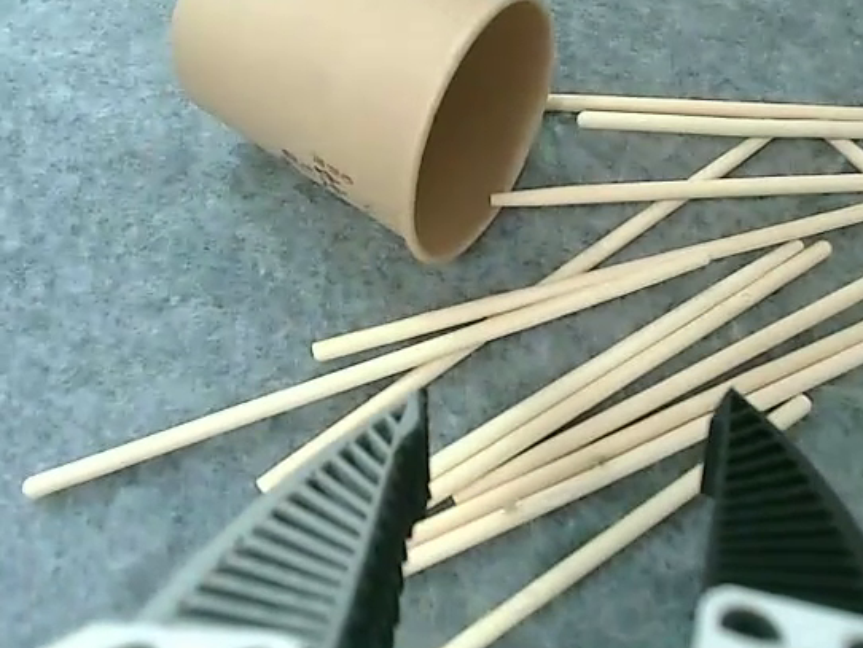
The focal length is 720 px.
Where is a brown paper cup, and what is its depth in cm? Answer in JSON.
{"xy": [398, 83], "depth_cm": 14.2}
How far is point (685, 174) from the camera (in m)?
0.208
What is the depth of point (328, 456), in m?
0.105
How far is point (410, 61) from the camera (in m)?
0.141
